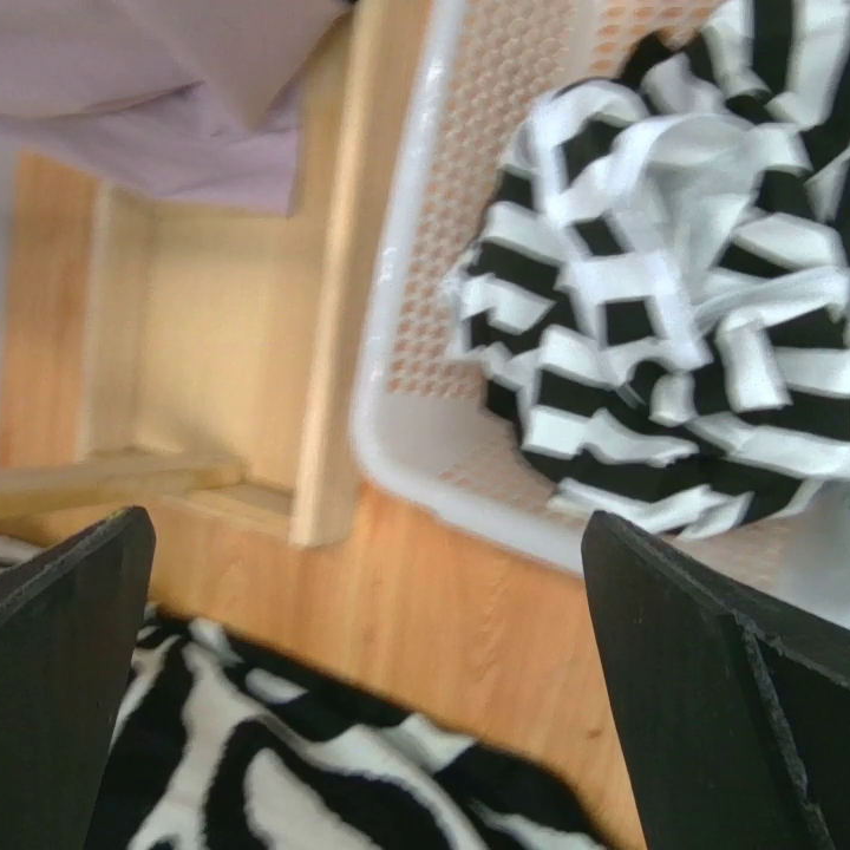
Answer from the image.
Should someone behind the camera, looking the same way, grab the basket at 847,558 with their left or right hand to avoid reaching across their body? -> Right.
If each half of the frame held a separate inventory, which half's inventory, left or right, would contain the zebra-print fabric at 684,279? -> Right.
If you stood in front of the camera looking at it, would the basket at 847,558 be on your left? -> Yes.
